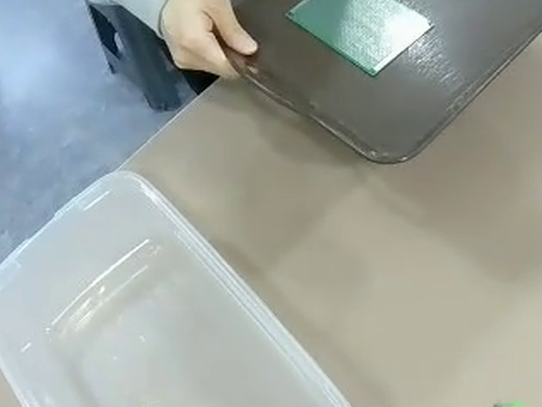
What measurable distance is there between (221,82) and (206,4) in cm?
17.2

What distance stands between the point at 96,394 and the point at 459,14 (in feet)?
1.633

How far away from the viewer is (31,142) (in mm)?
1821

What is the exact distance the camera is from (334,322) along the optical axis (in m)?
0.564

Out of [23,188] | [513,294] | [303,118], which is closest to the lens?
[513,294]

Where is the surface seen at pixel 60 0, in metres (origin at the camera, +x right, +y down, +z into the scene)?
(-0.775, -0.739, 2.088)

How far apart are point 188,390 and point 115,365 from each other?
0.266 feet

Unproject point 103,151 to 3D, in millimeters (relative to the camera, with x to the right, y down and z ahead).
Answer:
(-491, -154, 1757)

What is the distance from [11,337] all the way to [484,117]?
1.741ft

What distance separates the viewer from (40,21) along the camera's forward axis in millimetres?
2059

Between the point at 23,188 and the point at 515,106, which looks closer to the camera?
the point at 515,106

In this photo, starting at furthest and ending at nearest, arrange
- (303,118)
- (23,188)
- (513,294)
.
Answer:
(23,188) → (303,118) → (513,294)

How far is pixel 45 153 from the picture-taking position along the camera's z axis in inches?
70.57

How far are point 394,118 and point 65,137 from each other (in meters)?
1.503

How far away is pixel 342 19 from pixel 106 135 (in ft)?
4.405

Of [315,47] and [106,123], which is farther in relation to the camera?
[106,123]

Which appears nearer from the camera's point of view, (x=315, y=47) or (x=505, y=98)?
(x=315, y=47)

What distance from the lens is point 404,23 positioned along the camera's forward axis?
536 mm

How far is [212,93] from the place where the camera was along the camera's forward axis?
69.5 cm

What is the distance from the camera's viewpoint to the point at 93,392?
1.876ft

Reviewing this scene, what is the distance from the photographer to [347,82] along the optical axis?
522 millimetres

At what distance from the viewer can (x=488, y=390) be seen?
512mm

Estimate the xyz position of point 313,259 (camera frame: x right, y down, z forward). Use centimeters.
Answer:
(4.1, 5.4, 59.3)
